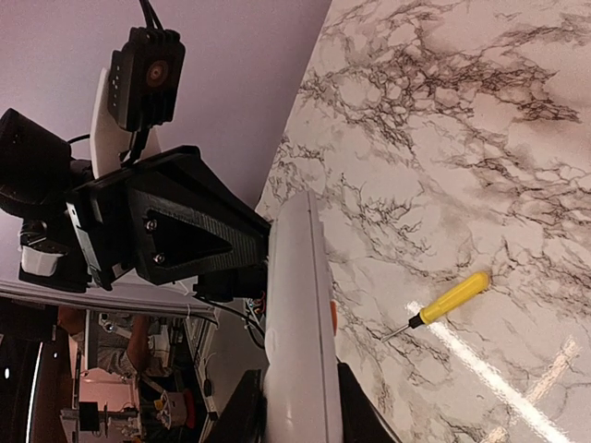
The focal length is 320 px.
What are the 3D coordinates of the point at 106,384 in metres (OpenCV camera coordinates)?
(-2.293, 2.089, 3.201)

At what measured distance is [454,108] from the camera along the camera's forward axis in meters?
0.315

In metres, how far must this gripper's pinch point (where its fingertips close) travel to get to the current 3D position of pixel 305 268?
0.036

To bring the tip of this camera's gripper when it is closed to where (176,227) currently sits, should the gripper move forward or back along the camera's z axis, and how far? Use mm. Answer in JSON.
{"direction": "forward", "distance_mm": 79}

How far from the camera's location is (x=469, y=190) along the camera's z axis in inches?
11.45

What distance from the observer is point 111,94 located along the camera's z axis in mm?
143

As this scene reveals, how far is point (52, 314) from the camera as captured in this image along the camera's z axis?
0.761 meters

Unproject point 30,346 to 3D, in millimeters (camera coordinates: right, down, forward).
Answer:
(-4508, 2234, 3996)

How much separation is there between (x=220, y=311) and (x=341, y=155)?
562 millimetres

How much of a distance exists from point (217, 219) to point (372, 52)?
43.9 centimetres

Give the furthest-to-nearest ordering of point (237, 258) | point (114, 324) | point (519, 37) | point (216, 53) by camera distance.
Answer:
1. point (114, 324)
2. point (216, 53)
3. point (519, 37)
4. point (237, 258)

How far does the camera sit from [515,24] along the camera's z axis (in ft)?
0.788

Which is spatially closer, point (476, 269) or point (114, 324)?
point (476, 269)

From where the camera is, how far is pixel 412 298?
33.3 centimetres

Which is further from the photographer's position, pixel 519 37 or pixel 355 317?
pixel 355 317

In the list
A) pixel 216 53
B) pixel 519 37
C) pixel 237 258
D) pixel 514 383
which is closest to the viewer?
pixel 237 258

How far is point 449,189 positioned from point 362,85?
9.50 inches

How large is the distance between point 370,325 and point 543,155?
280 mm

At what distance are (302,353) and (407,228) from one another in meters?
0.313

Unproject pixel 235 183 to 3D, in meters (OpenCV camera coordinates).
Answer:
(-0.124, -0.085, 0.745)

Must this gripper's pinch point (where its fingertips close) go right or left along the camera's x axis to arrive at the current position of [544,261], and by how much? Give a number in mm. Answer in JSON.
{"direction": "right", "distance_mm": 219}

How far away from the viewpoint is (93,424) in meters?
2.378

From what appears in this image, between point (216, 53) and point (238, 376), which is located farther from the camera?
point (238, 376)

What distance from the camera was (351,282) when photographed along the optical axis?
42.6 centimetres

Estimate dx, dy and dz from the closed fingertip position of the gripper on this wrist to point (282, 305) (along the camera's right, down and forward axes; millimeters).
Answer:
(-4, -25, 0)

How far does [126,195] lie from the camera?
0.154 metres

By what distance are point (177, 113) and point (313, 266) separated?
0.628m
